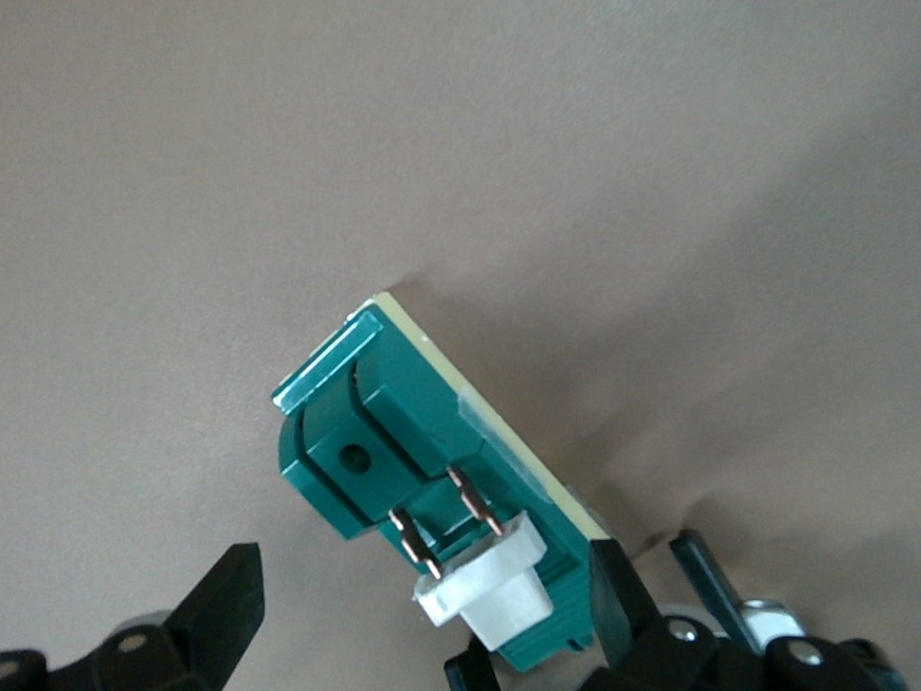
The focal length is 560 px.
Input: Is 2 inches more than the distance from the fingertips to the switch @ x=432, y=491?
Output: yes
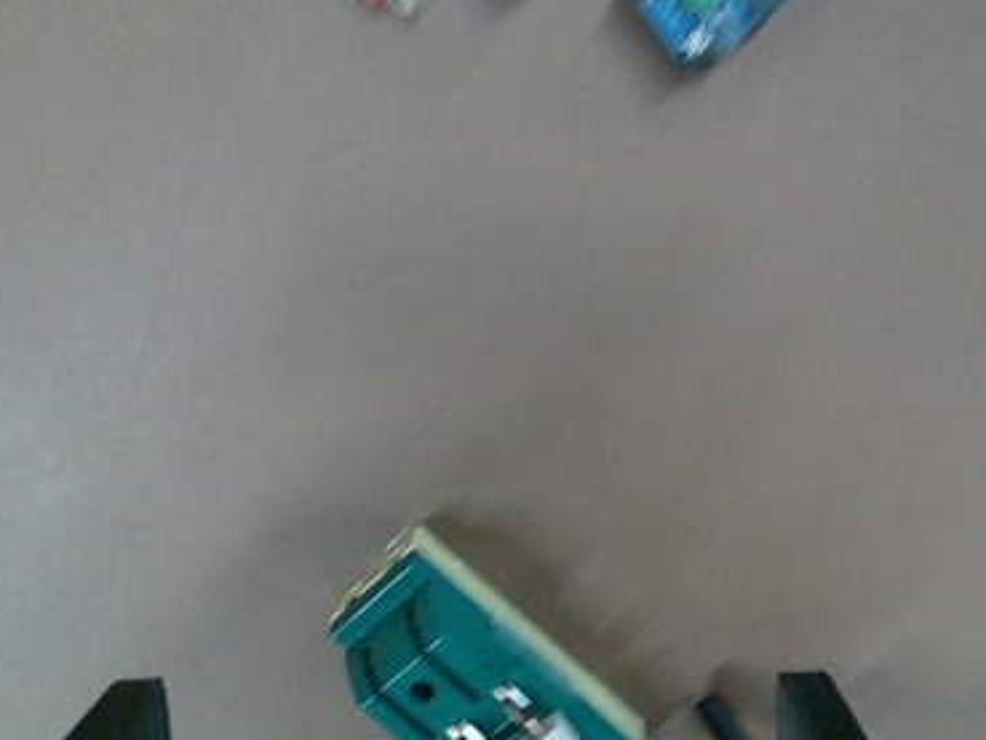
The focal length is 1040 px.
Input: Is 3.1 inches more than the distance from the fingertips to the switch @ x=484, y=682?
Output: no
